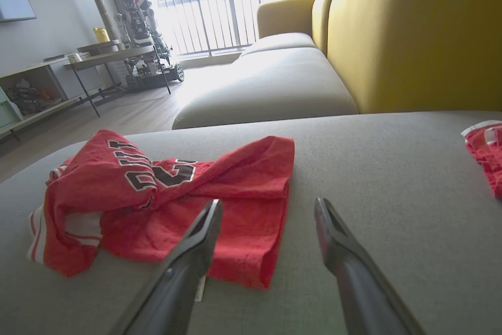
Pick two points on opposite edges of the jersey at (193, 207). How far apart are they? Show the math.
Actual size ~ 22.7 cm
Endpoints: (44, 198), (286, 213)
Size in the image = sqrt((286 - 44)**2 + (213 - 198)**2) = 242 px
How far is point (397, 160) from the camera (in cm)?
29.5
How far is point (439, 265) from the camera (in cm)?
18.2
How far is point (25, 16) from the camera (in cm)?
201.3
